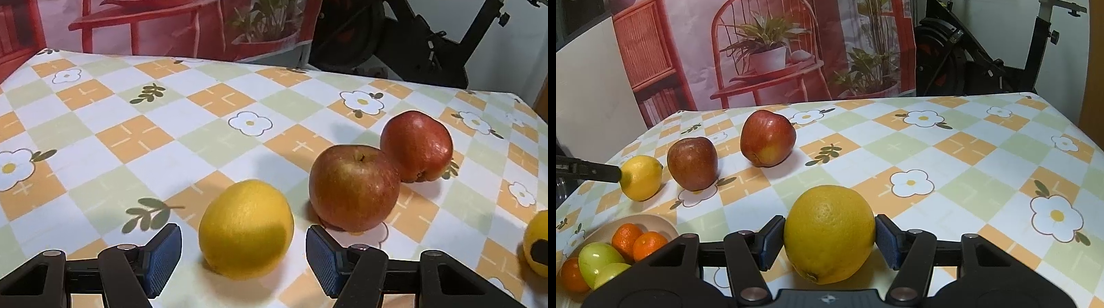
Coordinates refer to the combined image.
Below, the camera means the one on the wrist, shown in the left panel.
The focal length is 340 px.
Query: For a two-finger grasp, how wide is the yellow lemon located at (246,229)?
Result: about 5.2 centimeters
